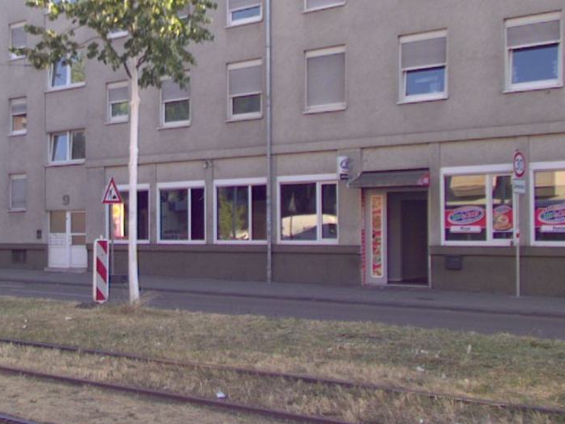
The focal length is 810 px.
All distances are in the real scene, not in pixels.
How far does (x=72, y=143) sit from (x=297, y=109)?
889 centimetres

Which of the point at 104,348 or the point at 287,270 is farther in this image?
the point at 287,270

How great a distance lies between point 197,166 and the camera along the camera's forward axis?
24.5m

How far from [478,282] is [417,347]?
11279 mm

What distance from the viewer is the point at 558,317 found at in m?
16.6

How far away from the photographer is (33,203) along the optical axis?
27.8m

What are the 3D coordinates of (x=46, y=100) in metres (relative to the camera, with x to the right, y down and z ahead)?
(-8.20, -3.82, 27.62)

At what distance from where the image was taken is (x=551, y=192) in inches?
1122

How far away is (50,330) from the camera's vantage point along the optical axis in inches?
436

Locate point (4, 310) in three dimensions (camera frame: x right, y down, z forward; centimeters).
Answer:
(-478, 167, 1349)

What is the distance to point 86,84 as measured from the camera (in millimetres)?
26622

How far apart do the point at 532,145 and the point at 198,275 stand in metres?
9.70

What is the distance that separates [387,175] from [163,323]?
11.1 metres

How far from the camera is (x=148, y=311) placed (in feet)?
42.3

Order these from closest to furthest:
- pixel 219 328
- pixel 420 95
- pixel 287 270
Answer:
pixel 219 328
pixel 287 270
pixel 420 95

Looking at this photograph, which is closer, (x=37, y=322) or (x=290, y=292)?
(x=37, y=322)

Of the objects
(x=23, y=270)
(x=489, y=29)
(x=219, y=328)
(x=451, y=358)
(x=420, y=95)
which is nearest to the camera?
(x=451, y=358)

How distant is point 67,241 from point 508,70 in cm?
1480

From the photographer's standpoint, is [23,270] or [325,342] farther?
[23,270]

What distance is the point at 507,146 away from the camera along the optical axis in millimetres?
20292

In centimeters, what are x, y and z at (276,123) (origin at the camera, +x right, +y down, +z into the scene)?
(-23, -239, 2310)

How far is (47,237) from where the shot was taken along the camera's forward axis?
27589 millimetres

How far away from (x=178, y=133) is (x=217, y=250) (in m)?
3.70
